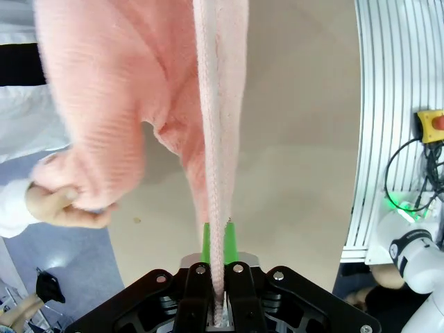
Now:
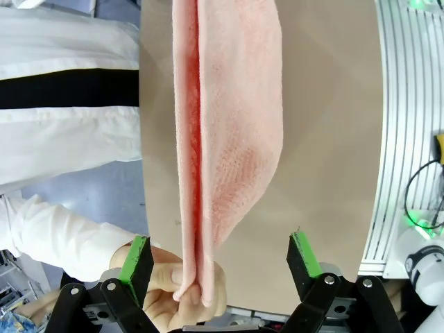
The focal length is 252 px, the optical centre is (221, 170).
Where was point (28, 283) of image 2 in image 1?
[6, 289]
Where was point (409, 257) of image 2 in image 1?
[393, 242]
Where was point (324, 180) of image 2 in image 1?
[297, 165]
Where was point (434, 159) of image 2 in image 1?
[415, 138]
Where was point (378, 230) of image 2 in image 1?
[357, 215]
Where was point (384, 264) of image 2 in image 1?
[366, 250]
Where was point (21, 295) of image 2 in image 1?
[1, 302]
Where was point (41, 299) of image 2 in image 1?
[20, 305]
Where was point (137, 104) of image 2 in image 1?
hidden
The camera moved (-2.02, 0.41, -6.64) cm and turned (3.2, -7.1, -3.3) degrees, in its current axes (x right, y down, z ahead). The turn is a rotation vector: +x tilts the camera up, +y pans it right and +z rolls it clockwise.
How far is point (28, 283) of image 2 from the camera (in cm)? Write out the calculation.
In image 1: (6, 289)
Lens distortion: too large to triangulate
Depth by eye ≈ 305.1 cm
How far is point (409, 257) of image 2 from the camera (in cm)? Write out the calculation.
In image 1: (393, 242)
Lens distortion: too large to triangulate
Depth by eye ≈ 51.6 cm
